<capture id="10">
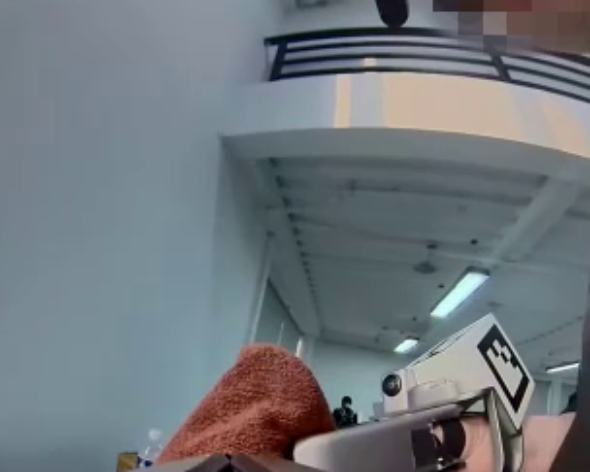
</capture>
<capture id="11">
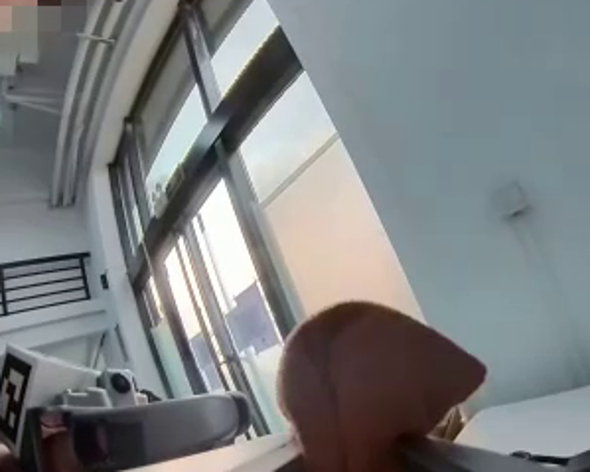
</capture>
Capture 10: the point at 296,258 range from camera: 3.22 m
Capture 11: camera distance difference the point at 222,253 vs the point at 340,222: 0.74 m
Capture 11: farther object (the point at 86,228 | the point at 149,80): the point at 86,228
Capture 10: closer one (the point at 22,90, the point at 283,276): the point at 22,90
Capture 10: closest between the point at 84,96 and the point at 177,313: the point at 84,96
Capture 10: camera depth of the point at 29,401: 0.48 m
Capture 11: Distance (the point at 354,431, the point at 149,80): 4.46 m
